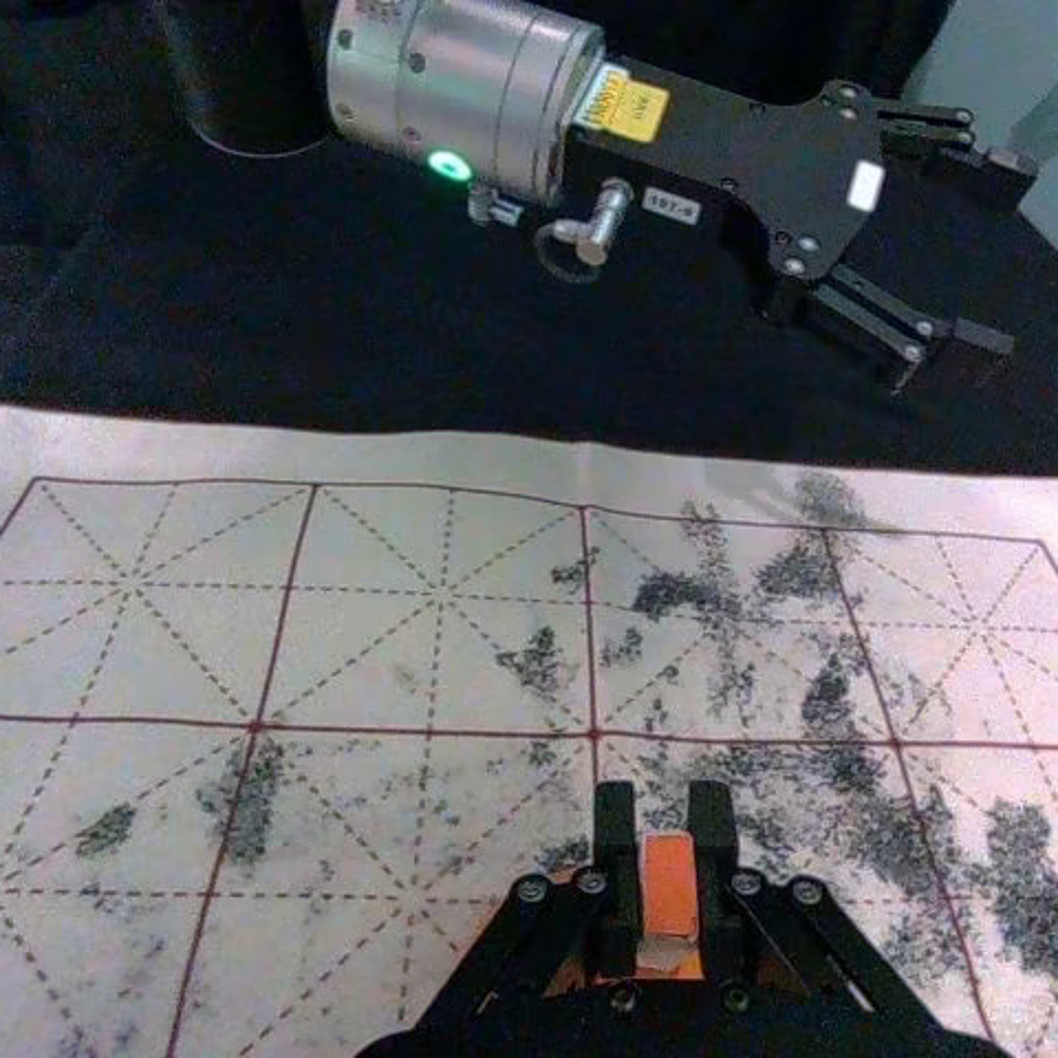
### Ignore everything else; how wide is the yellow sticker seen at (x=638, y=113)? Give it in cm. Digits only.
2.3

